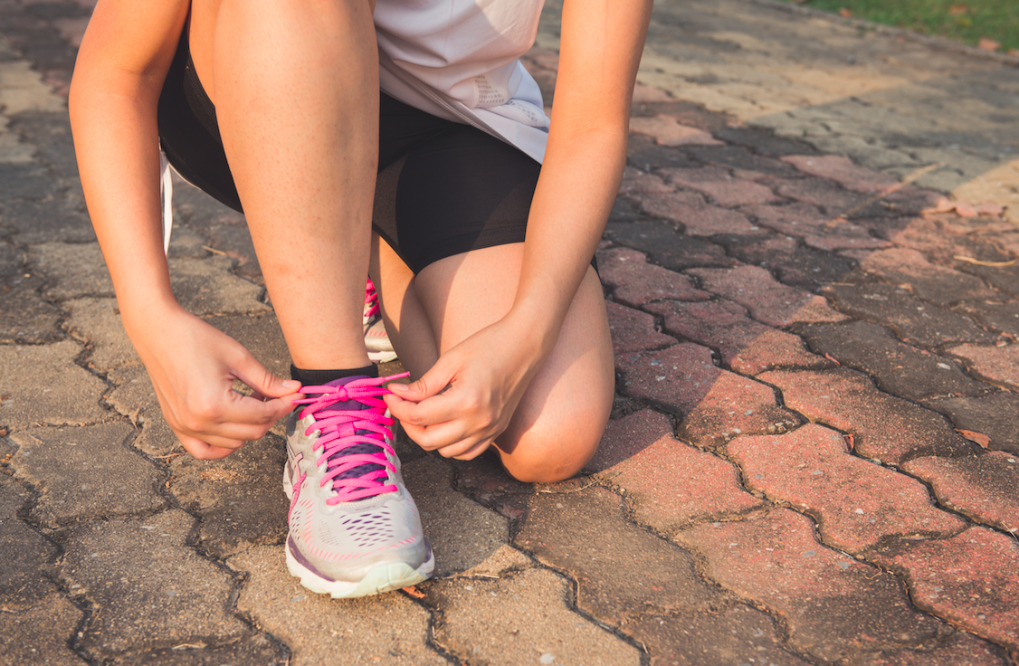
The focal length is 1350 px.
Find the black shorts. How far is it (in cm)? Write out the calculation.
Location: (413, 171)
Edges: (159, 119), (528, 208)
Size in pixels = sqrt((528 - 159)^2 + (208 - 119)^2) = 380 px
True size: about 33.1 cm
Depth = focal length * true size / size in pixels = 1350 * 33.1 / 380 = 117.6 cm
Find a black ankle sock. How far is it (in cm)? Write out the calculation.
Location: (330, 374)
Edges: (291, 376), (378, 371)
Size in pixels = sqrt((378 - 291)^2 + (376 - 371)^2) = 87 px
True size: about 6.5 cm
Depth = focal length * true size / size in pixels = 1350 * 6.5 / 87 = 100.9 cm
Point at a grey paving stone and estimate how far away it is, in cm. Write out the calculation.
Location: (612, 558)
Edges: (528, 509), (708, 609)
Size in pixels = sqrt((708 - 528)^2 + (609 - 509)^2) = 206 px
True size: about 15.7 cm
Depth = focal length * true size / size in pixels = 1350 * 15.7 / 206 = 102.9 cm
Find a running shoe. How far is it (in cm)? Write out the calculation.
Location: (350, 494)
Edges: (332, 382), (366, 594)
Size in pixels = sqrt((366 - 332)^2 + (594 - 382)^2) = 215 px
True size: about 15.7 cm
Depth = focal length * true size / size in pixels = 1350 * 15.7 / 215 = 98.6 cm
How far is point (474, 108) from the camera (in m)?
1.19
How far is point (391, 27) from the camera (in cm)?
113.3
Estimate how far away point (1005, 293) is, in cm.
155.2
